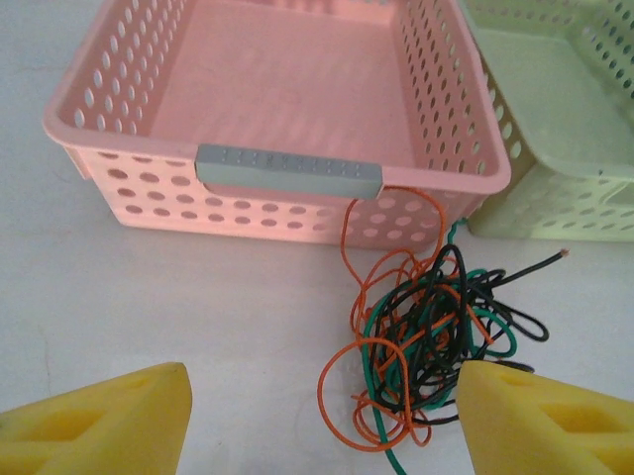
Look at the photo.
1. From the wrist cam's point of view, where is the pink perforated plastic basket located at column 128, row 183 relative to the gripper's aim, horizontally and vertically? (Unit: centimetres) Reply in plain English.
In the wrist camera view, aligning the jaws with the pink perforated plastic basket takes a move of 9.4 cm left and 1.4 cm up.
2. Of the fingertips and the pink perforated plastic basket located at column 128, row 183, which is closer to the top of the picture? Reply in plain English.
The pink perforated plastic basket located at column 128, row 183 is nearer the top of the picture than the fingertips.
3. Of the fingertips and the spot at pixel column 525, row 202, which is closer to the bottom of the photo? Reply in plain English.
The fingertips are nearer the bottom of the photo than the spot at pixel column 525, row 202.
